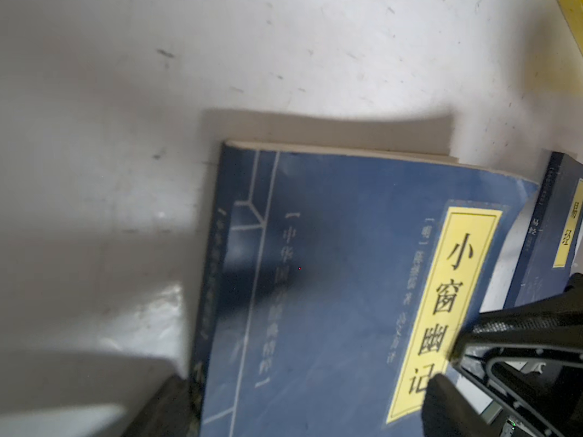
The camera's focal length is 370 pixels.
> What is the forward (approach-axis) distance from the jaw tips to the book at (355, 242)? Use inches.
Something like 1.0 in.
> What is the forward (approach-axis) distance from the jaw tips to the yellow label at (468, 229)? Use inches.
Something like 2.2 in.
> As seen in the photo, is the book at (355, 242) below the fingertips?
No.
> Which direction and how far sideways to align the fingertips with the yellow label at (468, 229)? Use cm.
Approximately 6.4 cm right.
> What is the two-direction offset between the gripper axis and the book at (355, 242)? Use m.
You'd move 0.016 m right and 0.025 m up.
